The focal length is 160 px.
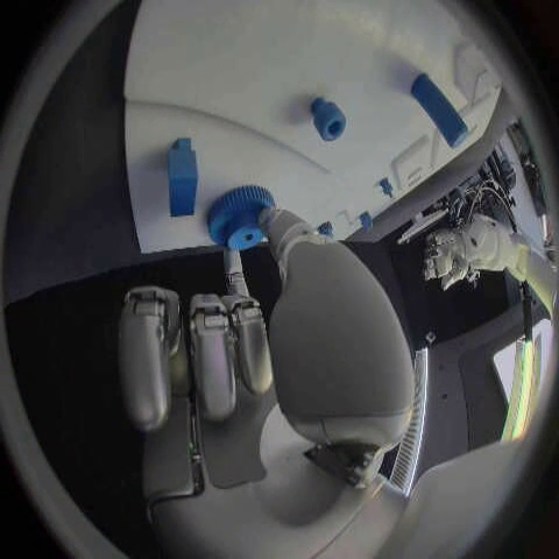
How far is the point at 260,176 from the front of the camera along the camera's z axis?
0.326 feet

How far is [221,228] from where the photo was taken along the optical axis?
11.7 cm

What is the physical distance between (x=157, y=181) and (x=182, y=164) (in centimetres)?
3.2

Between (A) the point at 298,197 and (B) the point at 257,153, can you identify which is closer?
(B) the point at 257,153

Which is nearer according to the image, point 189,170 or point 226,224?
point 189,170

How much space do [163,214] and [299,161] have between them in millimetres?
100

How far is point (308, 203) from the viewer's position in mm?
159

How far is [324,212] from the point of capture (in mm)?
192

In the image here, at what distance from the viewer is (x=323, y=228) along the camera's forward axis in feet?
0.728

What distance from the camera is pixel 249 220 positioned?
0.109 meters

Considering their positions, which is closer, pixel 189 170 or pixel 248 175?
pixel 189 170

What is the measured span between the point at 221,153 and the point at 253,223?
4.7 centimetres

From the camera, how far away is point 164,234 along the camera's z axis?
10.6cm

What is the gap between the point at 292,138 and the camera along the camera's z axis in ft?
0.231

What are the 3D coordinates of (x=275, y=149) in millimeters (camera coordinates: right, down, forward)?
(0, -63, 83)

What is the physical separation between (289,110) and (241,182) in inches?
2.05

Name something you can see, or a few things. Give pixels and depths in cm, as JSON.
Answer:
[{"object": "round blue gear", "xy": [241, 216], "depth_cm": 10.8}]

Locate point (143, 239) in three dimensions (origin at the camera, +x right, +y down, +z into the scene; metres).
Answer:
(-0.104, -0.026, 0.097)
